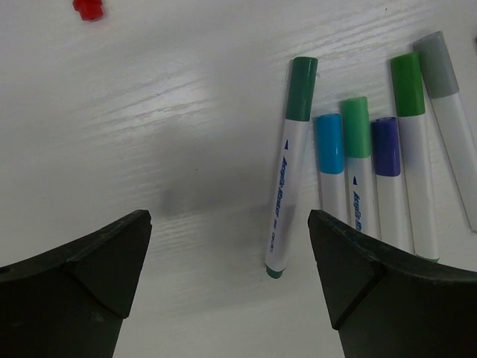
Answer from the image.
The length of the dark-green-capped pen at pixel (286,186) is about 12.4cm.
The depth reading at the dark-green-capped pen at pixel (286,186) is 16.1cm.
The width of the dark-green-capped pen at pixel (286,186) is 1.3cm.
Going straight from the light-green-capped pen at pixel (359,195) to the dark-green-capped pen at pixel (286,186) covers 4.1cm.
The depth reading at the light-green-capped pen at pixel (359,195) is 16.0cm.
